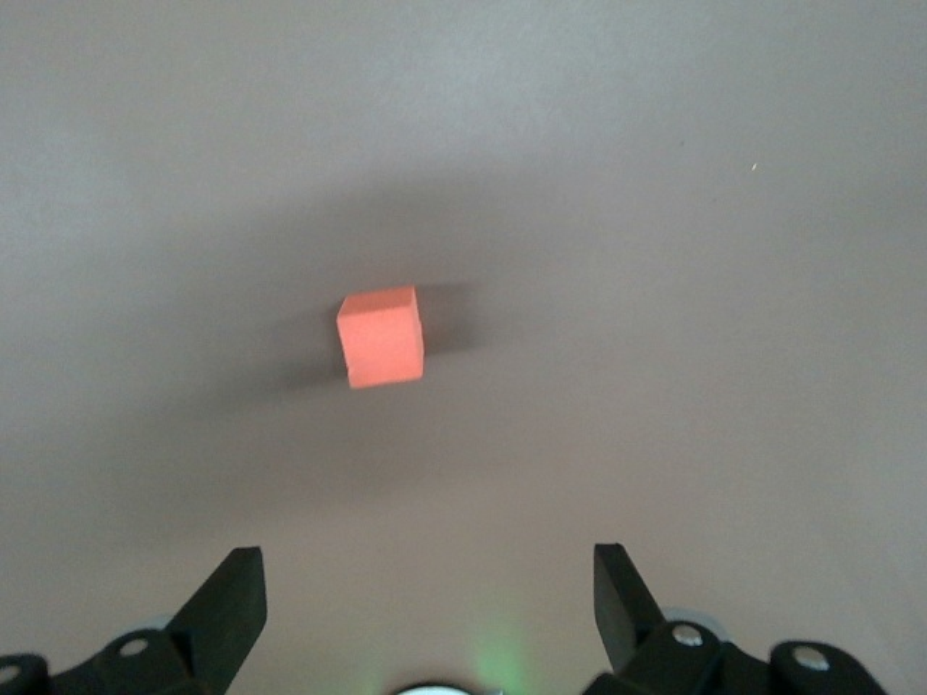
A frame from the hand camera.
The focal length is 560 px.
Lining up the fingers on the orange block means moving them 2.2 inches left and 1.9 inches up.
The approach depth from the fingertips to the orange block is about 11.1 inches.
